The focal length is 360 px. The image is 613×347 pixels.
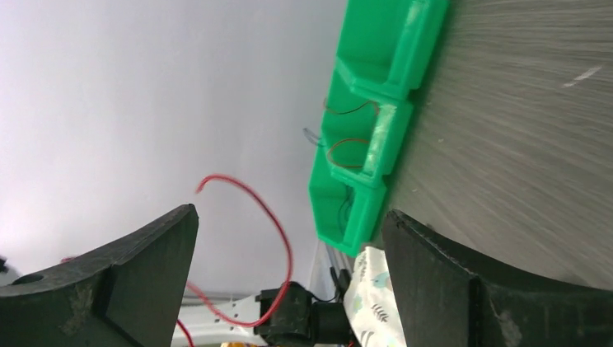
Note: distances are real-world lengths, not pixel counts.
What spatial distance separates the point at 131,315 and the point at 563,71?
0.922ft

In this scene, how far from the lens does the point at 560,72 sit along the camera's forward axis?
0.789 feet

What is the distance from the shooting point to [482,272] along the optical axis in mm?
81

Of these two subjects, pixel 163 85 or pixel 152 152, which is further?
pixel 152 152

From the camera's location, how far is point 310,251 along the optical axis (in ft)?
2.89

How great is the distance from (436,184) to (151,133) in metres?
0.58

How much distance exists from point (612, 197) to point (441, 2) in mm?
255

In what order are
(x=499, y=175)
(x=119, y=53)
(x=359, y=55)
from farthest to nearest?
(x=119, y=53), (x=359, y=55), (x=499, y=175)

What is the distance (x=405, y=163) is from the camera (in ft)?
1.49

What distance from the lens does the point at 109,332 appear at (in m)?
0.08

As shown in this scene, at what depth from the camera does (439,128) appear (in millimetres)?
384

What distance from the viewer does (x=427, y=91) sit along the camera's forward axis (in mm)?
419

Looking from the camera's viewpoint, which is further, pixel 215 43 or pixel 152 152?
pixel 152 152

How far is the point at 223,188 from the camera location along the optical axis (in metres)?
0.79

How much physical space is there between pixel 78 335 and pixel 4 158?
0.86 metres

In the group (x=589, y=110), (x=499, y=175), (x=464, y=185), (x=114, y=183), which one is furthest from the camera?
(x=114, y=183)

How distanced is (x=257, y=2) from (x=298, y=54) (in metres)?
0.12

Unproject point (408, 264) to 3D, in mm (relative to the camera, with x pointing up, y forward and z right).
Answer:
(-30, 117, 33)

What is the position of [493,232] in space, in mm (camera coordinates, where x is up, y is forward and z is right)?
(-47, 287, 149)

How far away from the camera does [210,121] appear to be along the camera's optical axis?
72.5 centimetres

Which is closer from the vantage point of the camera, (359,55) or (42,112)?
(359,55)

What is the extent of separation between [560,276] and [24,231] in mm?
969

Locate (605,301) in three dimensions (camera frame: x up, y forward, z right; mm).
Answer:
(-16, 46, 38)
